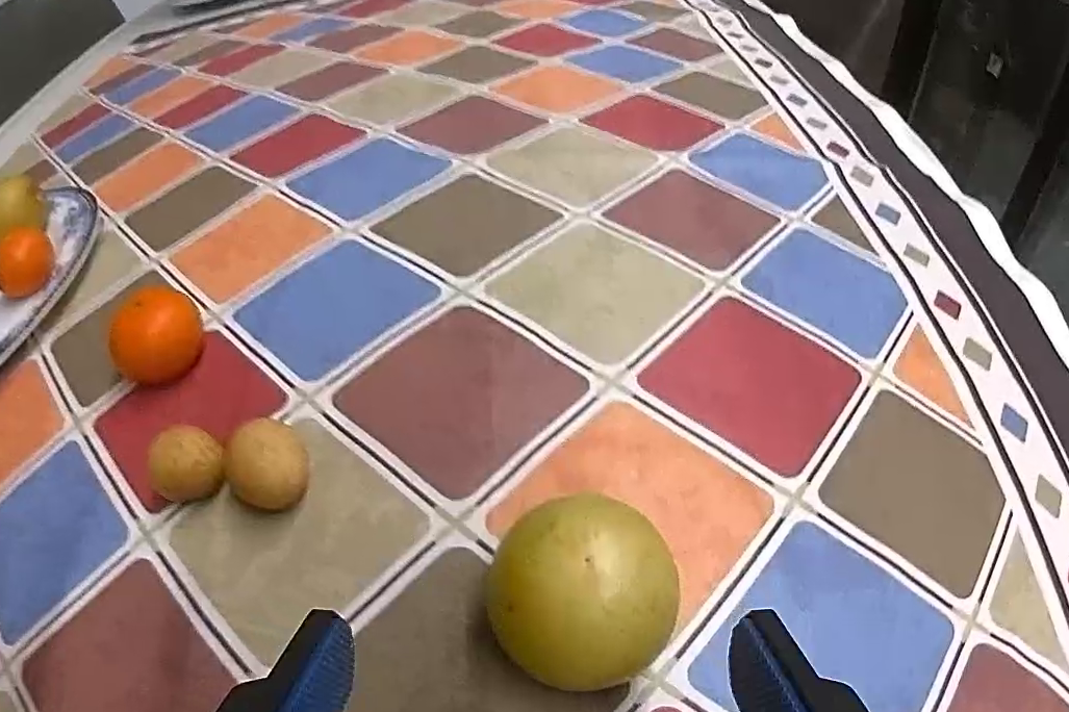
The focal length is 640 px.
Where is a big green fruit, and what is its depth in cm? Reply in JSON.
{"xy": [582, 592], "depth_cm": 13.8}
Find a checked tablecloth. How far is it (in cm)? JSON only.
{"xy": [491, 374], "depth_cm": 22.7}
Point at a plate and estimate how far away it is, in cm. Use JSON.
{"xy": [44, 296], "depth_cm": 24.7}
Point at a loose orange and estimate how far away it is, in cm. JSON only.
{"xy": [155, 335], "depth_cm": 20.7}
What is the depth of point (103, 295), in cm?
26.3
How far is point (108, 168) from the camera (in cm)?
34.8
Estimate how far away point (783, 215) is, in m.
0.291
